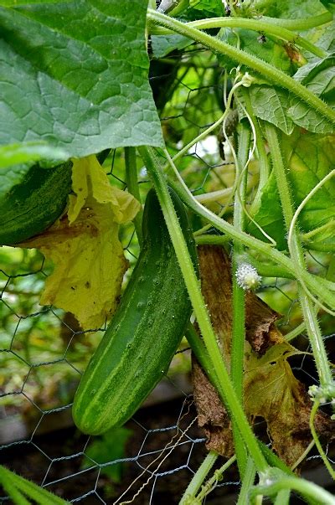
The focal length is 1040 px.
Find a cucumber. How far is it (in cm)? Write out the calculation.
Pixel: (137, 330)
Opposite edges: (99, 434), (182, 206)
Span in the image = √((182 − 99)² + (434 − 206)²) = 243 px
Real span ≈ 16.6 cm
Depth = focal length × real span ÷ span in the image = 1040 × 16.6 ÷ 243 = 71.0 cm
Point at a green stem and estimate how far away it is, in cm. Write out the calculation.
Pixel: (238, 292)
Opposite edges: (240, 473), (243, 121)
Span in the image = √((243 − 240)² + (473 − 121)²) = 352 px
Real span ≈ 24.3 cm
Depth = focal length × real span ÷ span in the image = 1040 × 24.3 ÷ 352 = 71.8 cm
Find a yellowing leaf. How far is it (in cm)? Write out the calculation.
Pixel: (88, 246)
Opposite edges: (81, 327), (95, 157)
Span in the image = √((95 − 81)² + (327 − 157)²) = 171 px
Real span ≈ 12.2 cm
Depth = focal length × real span ÷ span in the image = 1040 × 12.2 ÷ 171 = 74.2 cm
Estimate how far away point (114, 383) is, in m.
0.705
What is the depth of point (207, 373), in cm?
76.5
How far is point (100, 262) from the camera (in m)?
0.756
